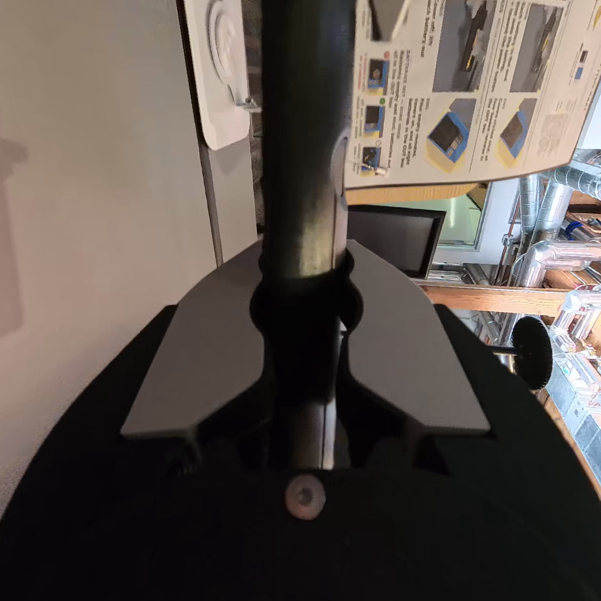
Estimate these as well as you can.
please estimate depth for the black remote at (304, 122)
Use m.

0.077 meters.

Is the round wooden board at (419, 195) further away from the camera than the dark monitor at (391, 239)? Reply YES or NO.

NO.

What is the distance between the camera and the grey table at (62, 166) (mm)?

203 millimeters.

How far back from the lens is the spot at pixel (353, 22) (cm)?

7.4 centimeters.

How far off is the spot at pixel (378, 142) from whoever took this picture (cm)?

35.6 centimeters.

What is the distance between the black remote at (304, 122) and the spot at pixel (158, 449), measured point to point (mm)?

75 millimeters.

